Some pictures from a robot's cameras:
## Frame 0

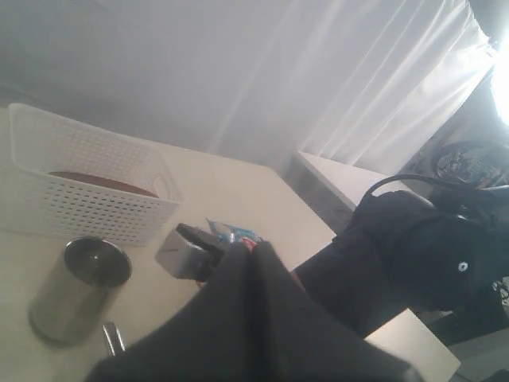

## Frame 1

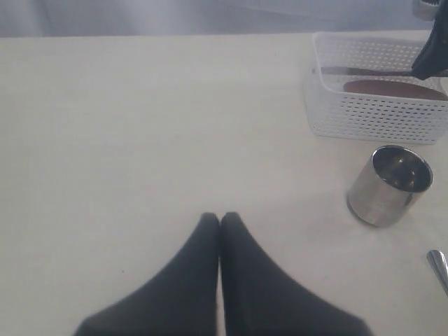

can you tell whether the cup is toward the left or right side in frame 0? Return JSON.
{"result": "left"}
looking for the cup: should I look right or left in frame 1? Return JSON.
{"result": "right"}
